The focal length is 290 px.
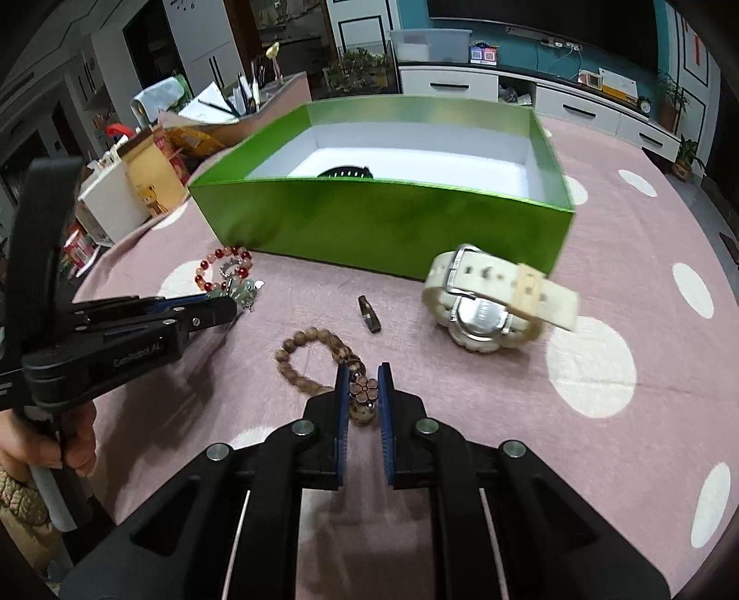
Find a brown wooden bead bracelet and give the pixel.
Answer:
(314, 356)

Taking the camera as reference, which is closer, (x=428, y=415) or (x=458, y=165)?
(x=428, y=415)

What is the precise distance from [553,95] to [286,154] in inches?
69.03

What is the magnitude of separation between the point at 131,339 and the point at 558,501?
14.8 cm

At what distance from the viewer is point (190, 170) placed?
1.421 feet

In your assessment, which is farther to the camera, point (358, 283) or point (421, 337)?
point (358, 283)

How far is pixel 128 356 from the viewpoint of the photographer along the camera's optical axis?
83mm

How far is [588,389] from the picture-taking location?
0.120 meters

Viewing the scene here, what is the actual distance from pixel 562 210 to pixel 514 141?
20.5cm

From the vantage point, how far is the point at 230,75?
1.793 meters

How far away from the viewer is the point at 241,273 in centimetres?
21.7

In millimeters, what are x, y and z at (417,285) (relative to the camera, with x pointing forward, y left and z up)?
(185, -34, 9)

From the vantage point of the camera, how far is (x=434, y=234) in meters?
0.149

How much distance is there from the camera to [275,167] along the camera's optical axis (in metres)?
0.288

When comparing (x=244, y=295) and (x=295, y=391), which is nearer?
(x=295, y=391)

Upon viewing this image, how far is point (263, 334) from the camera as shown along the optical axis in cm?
18.1

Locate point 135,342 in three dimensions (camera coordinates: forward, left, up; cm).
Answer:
(8.7, 9.3, -1.7)

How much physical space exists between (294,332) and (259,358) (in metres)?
0.029
